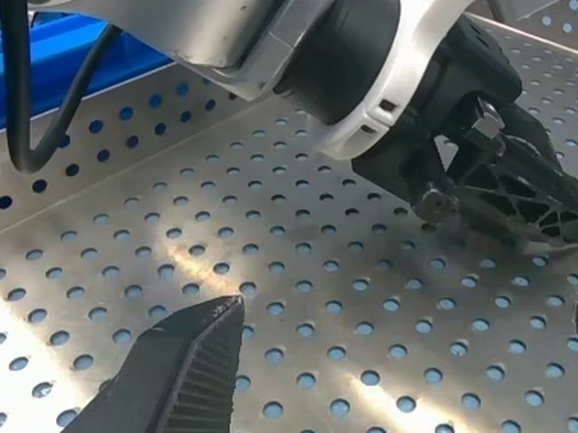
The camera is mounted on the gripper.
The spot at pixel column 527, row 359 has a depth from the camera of 0.21m.
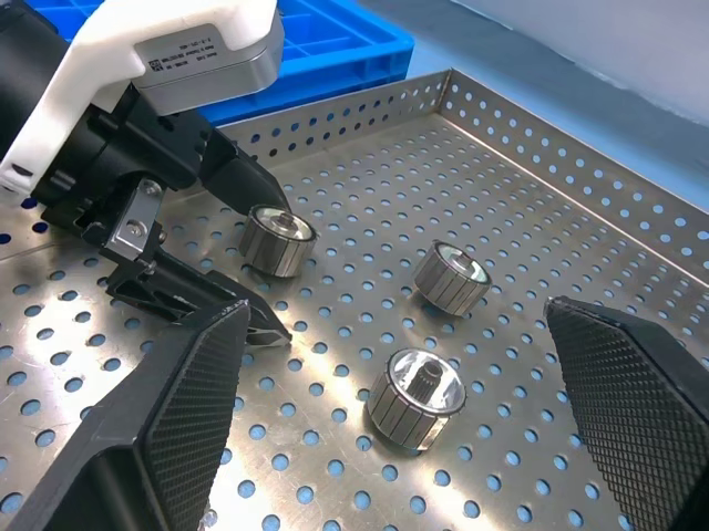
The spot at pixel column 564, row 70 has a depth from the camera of 0.63m.
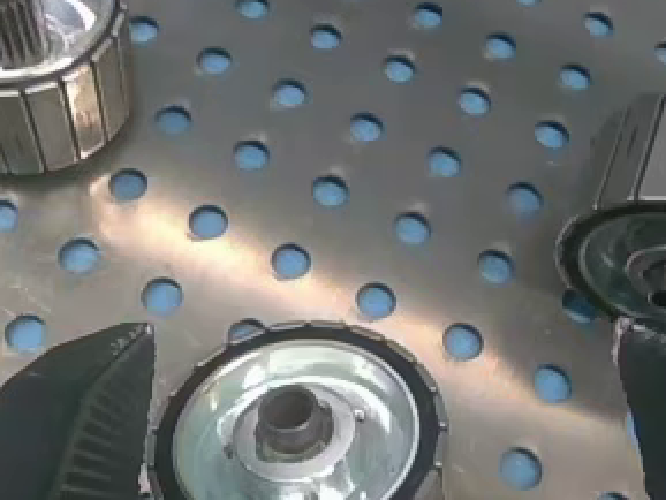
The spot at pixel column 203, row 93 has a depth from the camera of 0.17m.
